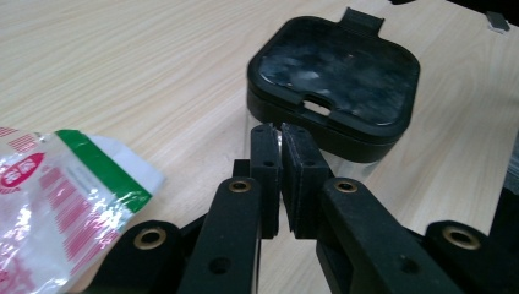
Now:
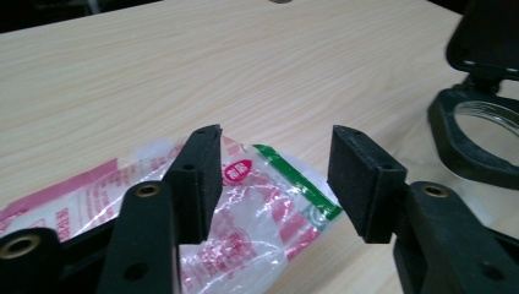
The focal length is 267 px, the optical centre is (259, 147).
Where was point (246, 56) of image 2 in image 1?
[91, 25]
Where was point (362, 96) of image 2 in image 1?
[233, 54]
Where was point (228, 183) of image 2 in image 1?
[1, 191]
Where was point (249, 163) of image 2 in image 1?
[39, 157]
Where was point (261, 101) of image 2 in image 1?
[103, 76]
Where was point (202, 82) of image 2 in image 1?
[22, 62]
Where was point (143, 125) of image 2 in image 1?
out of view
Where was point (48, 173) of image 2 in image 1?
out of view
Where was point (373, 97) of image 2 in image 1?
[246, 54]
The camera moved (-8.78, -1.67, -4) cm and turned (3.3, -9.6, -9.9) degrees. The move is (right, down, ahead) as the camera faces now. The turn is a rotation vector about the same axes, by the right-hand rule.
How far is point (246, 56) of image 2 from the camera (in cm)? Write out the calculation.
Match in image 1: (91, 25)
Lens distortion: small
Without the rotation = (91, 25) rotated by (-3.3, 9.6, 9.9) degrees = (170, 31)
Parallax in x = 170 - 246 = -76 px
Pixels from centre = 170 - 259 = -89 px
Depth = (focal length · move right - pixels from centre · move ahead) / parallax = (267 · (-8.78) - (-89) · (-4)) / (-76) = (-2344.26 - 356) / (-76) = -2700.26 / (-76) = 35.5 cm
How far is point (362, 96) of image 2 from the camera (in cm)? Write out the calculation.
Match in image 1: (233, 54)
Lens distortion: small
Without the rotation = (233, 54) rotated by (-3.3, 9.6, 9.9) degrees = (293, 71)
Parallax in x = 293 - 362 = -69 px
Pixels from centre = 293 - 259 = 34 px
Depth = (focal length · move right - pixels from centre · move ahead) / parallax = (267 · (-8.78) - 34 · (-4)) / (-69) = (-2344.26 - (-136)) / (-69) = -2208.26 / (-69) = 32.0 cm
